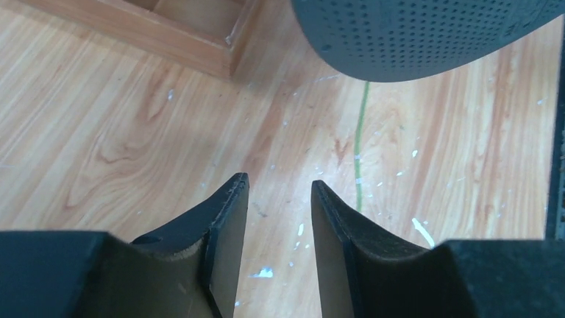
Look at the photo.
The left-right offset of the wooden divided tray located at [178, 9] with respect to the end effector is 9.5 cm left.
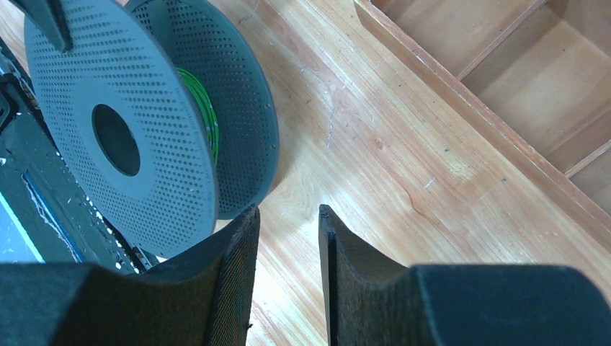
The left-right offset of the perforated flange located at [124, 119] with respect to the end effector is 10.9 cm left.
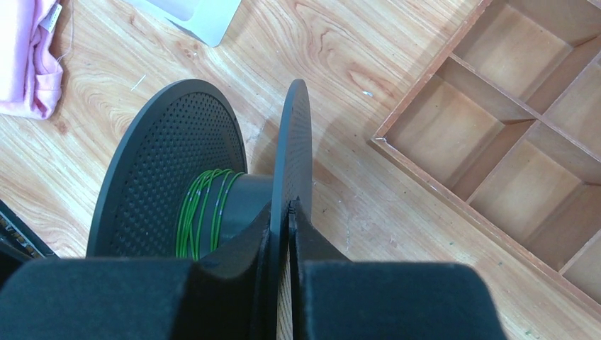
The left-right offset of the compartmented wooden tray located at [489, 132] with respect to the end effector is 17.7 cm right.
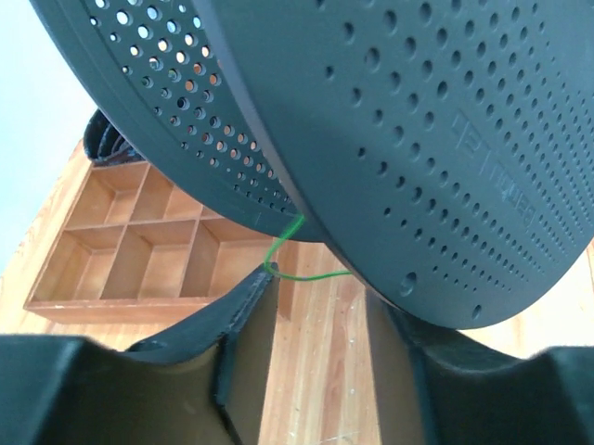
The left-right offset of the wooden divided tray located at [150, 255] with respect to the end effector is 19.2 cm left.
